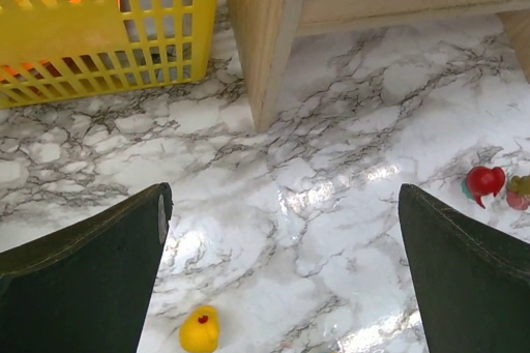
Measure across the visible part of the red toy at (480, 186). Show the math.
Physical span ≈ 4.5 cm
Edge pixels: (472, 198), (495, 166)
Apparent span = √((495 − 472)² + (198 − 166)²) = 39 px
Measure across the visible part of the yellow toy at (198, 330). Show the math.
Physical span ≈ 3.4 cm
Edge pixels: (180, 330), (218, 330)
Apparent span = 218 − 180 = 38 px
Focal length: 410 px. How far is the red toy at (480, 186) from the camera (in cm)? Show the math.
Depth = focal length × physical span ÷ apparent span = 410 × 4.5 ÷ 39 = 47.3 cm
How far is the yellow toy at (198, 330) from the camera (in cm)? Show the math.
Depth = focal length × physical span ÷ apparent span = 410 × 3.4 ÷ 38 = 36.7 cm
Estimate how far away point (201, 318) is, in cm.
35.9
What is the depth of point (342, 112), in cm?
49.9
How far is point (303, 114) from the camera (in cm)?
49.0
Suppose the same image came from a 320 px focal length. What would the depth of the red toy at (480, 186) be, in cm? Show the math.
Depth = focal length × physical span ÷ apparent span = 320 × 4.5 ÷ 39 = 36.9 cm
